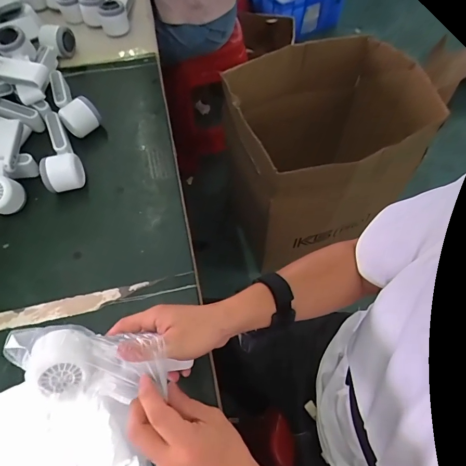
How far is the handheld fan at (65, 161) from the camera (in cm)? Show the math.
Edge pixels: (47, 113), (73, 190)
True size ≈ 14.3 cm
Size in the image = sqrt((73 - 47)^2 + (190 - 113)^2) = 81 px
Focal length ≈ 360 px
Depth = focal length * true size / size in the image = 360 * 14.3 / 81 = 63.6 cm
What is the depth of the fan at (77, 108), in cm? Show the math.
Edge pixels: (50, 73), (95, 130)
True size ≈ 13.7 cm
Size in the image = sqrt((95 - 50)^2 + (130 - 73)^2) = 73 px
Depth = focal length * true size / size in the image = 360 * 13.7 / 73 = 67.6 cm
